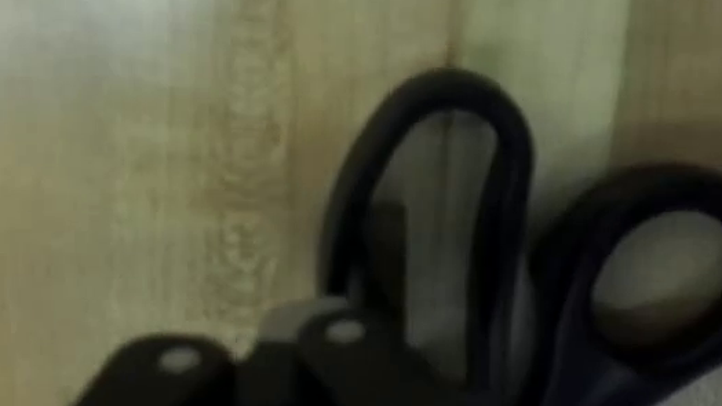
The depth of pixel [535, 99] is 6.3 inches.
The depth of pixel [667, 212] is 6.5 inches.
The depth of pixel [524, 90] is 6.3 inches.
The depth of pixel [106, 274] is 6.5 inches.
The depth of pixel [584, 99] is 6.3 inches.
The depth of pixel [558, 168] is 6.5 inches.
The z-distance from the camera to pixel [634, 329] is 6.8 inches.
